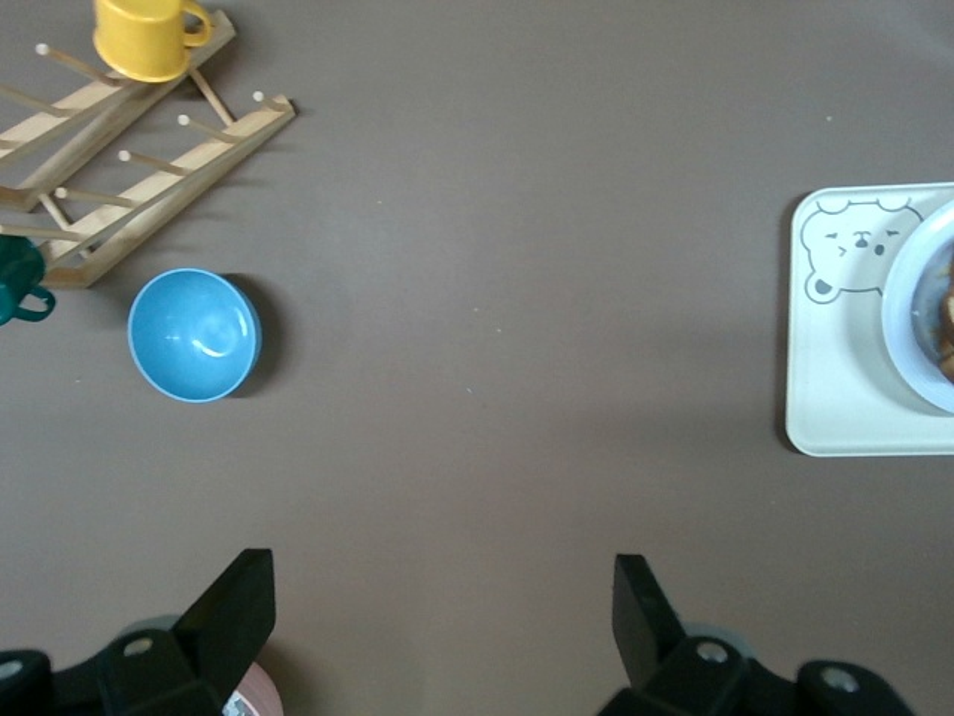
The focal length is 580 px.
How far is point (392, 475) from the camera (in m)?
0.63
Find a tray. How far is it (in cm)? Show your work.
Pixel: (850, 406)
Opposite edges: (869, 187), (869, 455)
Size in pixels = 455 − 187 = 268 px
Actual size ≈ 27.0 cm
Depth = focal length × actual size ÷ size in pixels = 580 × 27.0 ÷ 268 = 58.4 cm
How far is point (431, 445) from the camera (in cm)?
62.6
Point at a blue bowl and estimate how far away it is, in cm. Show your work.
Pixel: (194, 324)
Opposite edges: (194, 269), (194, 402)
Size in pixels = 402 − 269 = 133 px
Actual size ≈ 13.6 cm
Depth = focal length × actual size ÷ size in pixels = 580 × 13.6 ÷ 133 = 59.3 cm
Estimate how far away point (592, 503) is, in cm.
62.1
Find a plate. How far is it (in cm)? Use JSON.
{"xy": [918, 276], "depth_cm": 56.8}
